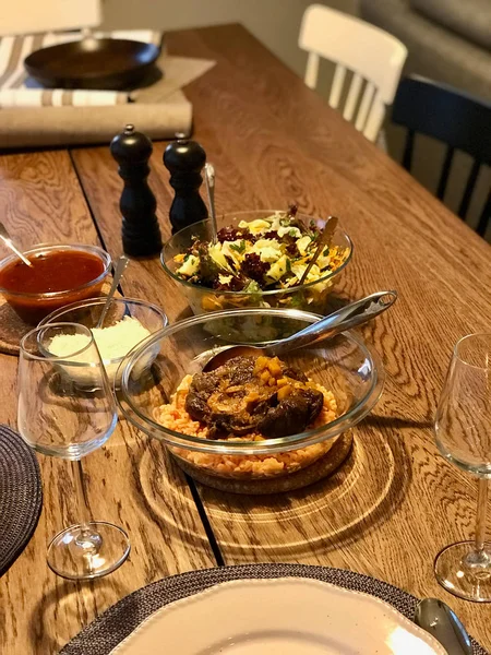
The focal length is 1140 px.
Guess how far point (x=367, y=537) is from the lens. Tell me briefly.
1024 millimeters or so.
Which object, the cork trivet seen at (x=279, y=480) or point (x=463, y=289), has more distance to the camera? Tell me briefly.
I'd go with point (x=463, y=289).
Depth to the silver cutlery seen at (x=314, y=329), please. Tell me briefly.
Roughly 1152 millimeters from the viewpoint.
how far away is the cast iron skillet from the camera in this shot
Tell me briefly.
Maybe 2107 millimeters.
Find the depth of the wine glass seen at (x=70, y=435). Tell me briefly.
Roughly 1000 millimeters.
